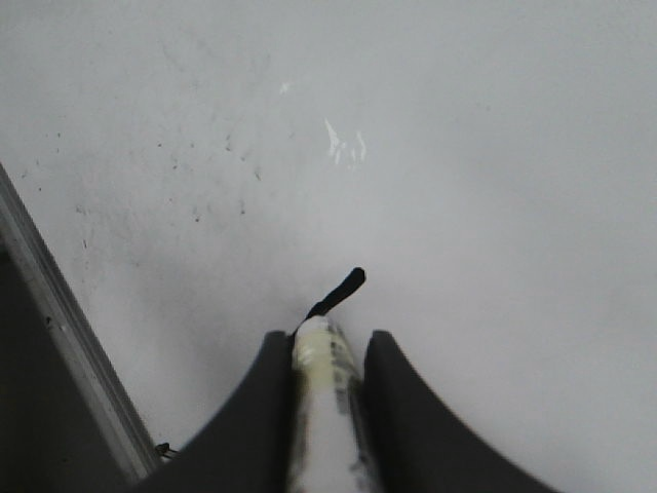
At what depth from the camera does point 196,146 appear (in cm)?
21.5

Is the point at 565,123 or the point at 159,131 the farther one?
the point at 159,131

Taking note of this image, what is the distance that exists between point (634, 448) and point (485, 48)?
0.425ft

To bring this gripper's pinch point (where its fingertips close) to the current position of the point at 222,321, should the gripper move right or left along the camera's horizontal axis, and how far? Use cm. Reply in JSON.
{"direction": "left", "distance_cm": 4.6}

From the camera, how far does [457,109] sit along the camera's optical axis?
17.0 cm

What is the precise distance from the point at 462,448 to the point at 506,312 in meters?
0.097

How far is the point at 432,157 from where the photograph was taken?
0.173 m

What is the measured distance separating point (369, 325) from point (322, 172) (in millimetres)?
60

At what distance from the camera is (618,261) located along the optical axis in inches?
5.82

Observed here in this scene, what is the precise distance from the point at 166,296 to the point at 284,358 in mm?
133

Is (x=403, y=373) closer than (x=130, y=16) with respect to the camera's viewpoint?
Yes

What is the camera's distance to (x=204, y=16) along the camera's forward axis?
22.0 centimetres

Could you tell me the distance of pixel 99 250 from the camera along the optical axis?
236 mm

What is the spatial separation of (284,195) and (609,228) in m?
0.112

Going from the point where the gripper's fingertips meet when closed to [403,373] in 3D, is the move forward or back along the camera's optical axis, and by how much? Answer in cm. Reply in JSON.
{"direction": "back", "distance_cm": 2.4}

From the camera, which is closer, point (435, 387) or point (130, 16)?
point (435, 387)

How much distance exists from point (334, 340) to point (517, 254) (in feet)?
0.224

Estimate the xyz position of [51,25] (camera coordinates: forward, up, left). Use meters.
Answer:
(0.264, 0.110, 0.146)

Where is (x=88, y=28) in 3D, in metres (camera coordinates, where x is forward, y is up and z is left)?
(0.251, 0.103, 0.121)

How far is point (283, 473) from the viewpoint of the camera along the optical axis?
7.6cm

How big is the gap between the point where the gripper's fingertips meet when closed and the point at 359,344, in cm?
6.4

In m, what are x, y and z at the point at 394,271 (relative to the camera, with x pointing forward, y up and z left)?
(0.177, -0.013, -0.022)

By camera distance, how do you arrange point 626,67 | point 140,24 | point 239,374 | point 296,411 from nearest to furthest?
point 296,411 → point 626,67 → point 239,374 → point 140,24

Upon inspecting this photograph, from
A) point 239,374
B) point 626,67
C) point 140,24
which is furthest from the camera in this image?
point 140,24

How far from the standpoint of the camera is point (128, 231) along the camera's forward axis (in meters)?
0.228

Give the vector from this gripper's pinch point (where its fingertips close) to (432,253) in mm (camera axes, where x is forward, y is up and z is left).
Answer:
(54, 26, -33)

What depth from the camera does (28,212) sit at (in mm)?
260
